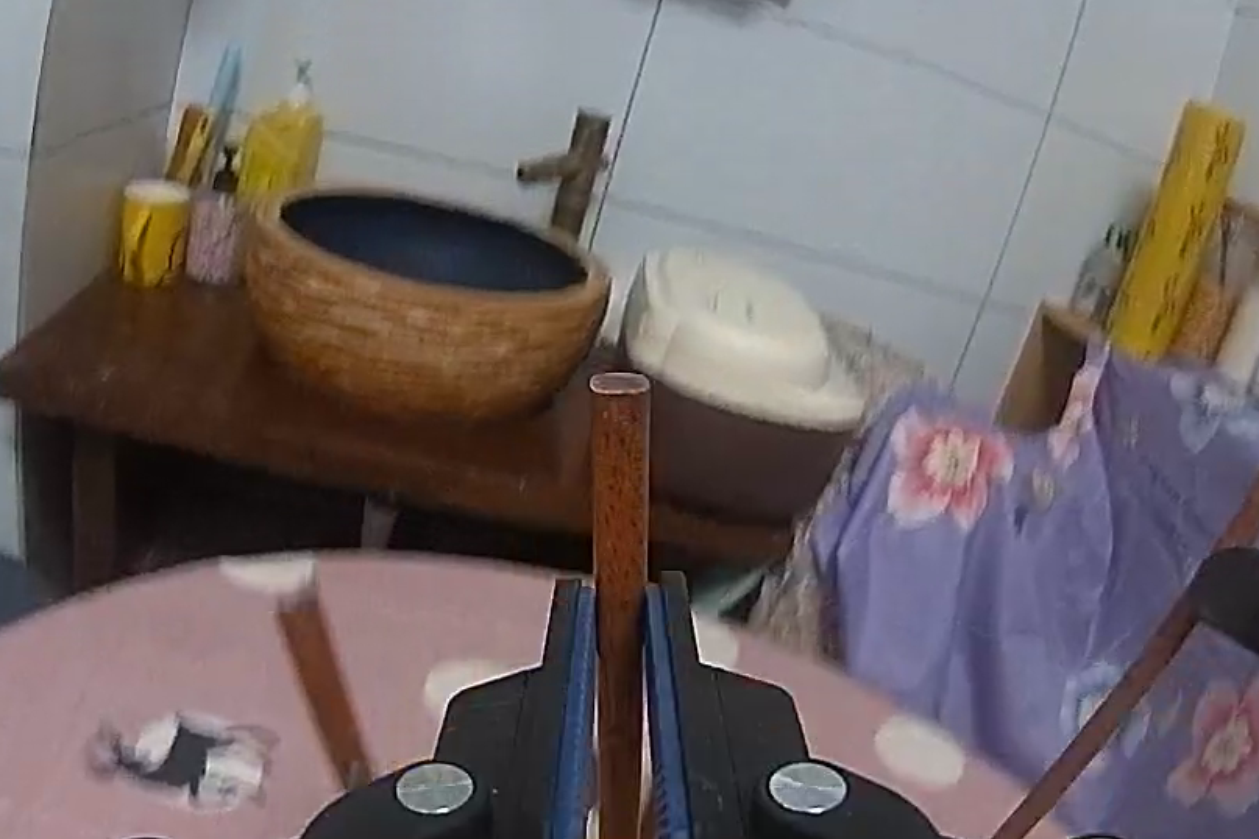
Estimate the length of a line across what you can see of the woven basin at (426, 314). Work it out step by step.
Physical span ≈ 35.5 cm
Edges: (241, 289), (601, 323)
Span in pixels = √((601 − 241)² + (323 − 289)²) = 362 px
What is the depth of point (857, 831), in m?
0.069
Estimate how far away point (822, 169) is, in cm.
125.8
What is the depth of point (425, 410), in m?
0.883
